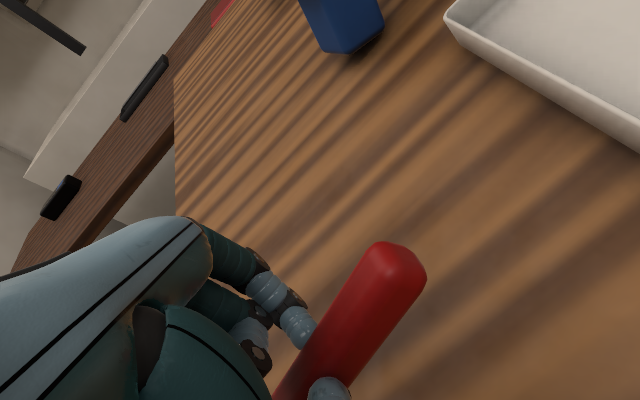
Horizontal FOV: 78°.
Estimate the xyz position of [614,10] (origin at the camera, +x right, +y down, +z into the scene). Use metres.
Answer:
(0.155, -0.100, 0.207)

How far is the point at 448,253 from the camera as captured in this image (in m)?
0.21

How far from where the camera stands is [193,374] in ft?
0.24

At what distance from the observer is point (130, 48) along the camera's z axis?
76.81 inches

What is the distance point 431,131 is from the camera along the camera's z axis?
26.2cm

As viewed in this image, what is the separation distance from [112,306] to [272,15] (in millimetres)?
654

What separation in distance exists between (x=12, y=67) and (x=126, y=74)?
1.07 metres

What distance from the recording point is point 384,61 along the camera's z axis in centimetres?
34.3

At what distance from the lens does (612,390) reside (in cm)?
13.8

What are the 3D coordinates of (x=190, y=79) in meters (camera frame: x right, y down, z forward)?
(-0.270, -0.251, 0.823)

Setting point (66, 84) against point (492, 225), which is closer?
point (492, 225)

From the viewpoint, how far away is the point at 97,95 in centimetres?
202.4

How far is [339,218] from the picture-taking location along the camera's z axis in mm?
283

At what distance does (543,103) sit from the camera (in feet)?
0.70

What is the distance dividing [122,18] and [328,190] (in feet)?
9.13

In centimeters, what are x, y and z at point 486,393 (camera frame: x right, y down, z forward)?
(7.0, 8.1, 16.5)

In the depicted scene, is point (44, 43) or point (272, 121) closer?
point (272, 121)

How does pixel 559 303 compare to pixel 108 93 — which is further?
pixel 108 93

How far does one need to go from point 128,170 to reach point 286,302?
1072 mm

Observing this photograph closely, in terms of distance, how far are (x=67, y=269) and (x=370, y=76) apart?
31.3cm

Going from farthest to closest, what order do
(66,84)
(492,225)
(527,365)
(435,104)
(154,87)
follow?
(66,84), (154,87), (435,104), (492,225), (527,365)

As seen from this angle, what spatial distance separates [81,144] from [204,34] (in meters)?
1.28

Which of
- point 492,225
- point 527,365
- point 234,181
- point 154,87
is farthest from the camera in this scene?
point 154,87
